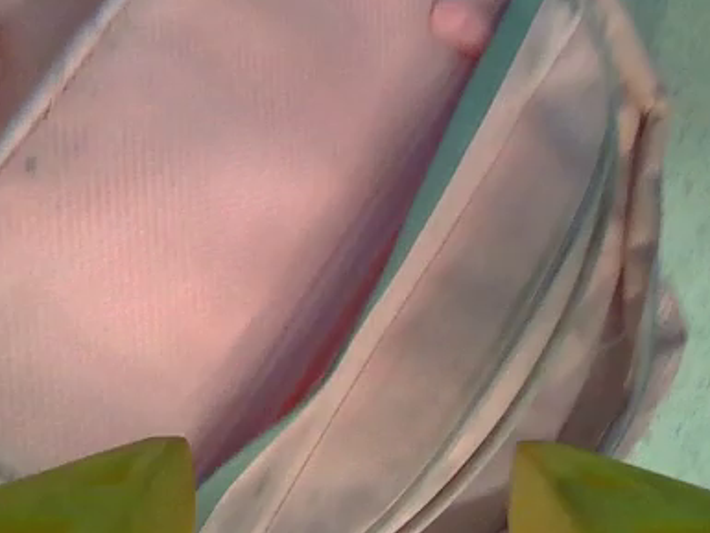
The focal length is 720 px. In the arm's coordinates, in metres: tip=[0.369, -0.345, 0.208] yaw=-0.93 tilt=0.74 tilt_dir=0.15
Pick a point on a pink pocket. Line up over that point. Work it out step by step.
Pink pocket: at (190, 198)
Going straight down, the gripper lands at: (191, 402)
Error right in the picture ≈ -0.004 m
Error up in the picture ≈ 0.054 m
Picture right, in the arm's axes = (cos(yaw), sin(yaw)) = (cos(-0.93), sin(-0.93)) = (0.598, -0.802)
Picture up, in the arm's axes = (-sin(yaw), cos(yaw)) = (0.802, 0.598)
Move = error right × picture right + error up × picture up = -0.004 × (0.598, -0.802) + 0.054 × (0.802, 0.598) = (0.041, 0.036) m
New position = tip + move = (0.369, -0.345) + (0.041, 0.036) = (0.410, -0.309) m
Length of the move = √(0.041² + 0.036²) = 0.055 m
Already lined up (within 0.02 m)? 0.055 ≥ 0.02, so no
